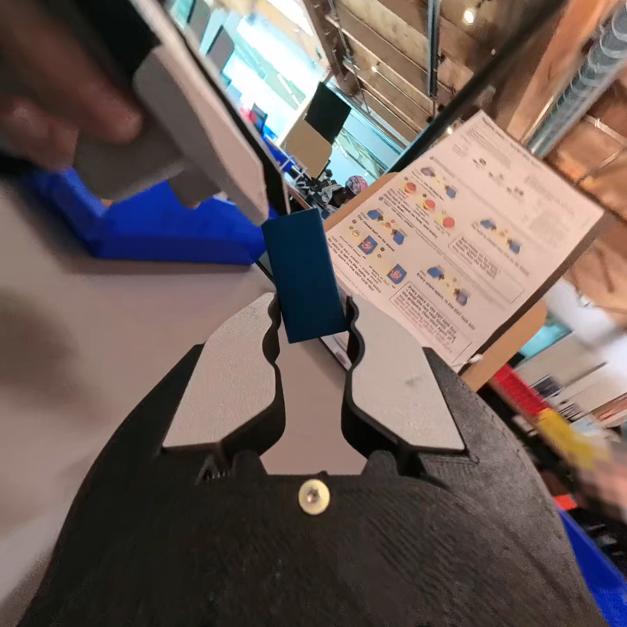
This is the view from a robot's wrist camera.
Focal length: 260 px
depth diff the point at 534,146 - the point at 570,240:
247.1cm.
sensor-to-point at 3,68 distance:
9.1cm.
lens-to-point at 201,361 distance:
8.6cm.
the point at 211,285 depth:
34.6cm.
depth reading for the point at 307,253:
12.3cm.
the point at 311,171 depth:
185.5cm.
